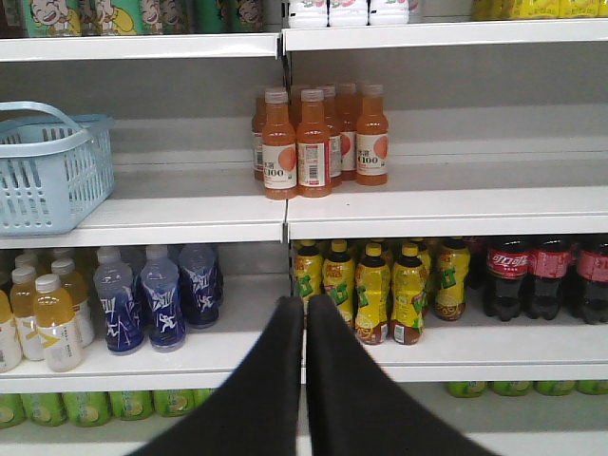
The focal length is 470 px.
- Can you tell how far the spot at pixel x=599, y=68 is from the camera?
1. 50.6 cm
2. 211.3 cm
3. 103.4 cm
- 3.
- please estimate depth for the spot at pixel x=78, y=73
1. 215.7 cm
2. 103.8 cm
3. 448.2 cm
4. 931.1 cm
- 2.
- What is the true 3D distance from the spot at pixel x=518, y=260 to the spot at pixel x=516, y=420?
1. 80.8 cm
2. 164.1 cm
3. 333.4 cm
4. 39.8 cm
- 4.
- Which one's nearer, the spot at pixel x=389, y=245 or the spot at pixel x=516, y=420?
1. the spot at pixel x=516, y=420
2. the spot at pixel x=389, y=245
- 2.
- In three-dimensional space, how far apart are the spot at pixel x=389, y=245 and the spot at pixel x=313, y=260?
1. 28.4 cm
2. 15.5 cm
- 2.
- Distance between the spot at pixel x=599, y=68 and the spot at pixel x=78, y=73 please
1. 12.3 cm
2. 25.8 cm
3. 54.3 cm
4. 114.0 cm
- 4.
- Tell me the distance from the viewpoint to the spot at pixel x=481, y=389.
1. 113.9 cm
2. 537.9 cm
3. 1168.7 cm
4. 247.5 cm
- 1.
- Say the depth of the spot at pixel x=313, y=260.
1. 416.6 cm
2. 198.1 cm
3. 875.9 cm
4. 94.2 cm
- 4.
